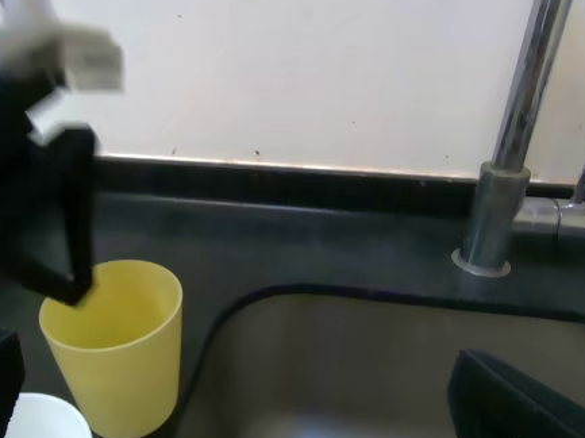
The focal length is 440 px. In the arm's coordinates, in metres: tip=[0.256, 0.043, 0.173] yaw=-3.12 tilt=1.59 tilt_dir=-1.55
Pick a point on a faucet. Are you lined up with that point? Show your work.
Faucet: pixel (515, 108)
Where the gripper would land if it went straight down: below the image
Offset right in the image ≈ 0.205 m
Offset up in the image ≈ 0.260 m
Image right, in the arm's axes = (cos(yaw), sin(yaw)) = (cos(-3.12), sin(-3.12)) = (-1.000, -0.022)
Image up, in the arm's axes = (-sin(yaw), cos(yaw)) = (0.022, -1.000)
Move = offset right × image right + offset up × image up = 0.205 × (-1.000, -0.022) + 0.260 × (0.022, -1.000) = (-0.199, -0.265) m
New position = tip + move = (0.256, 0.043) + (-0.199, -0.265) = (0.057, -0.222) m
Distance to move = √((-0.199)² + (-0.265)²) = 0.331 m
Lined up (within 0.02 m)? 0.331 ≥ 0.02, so no
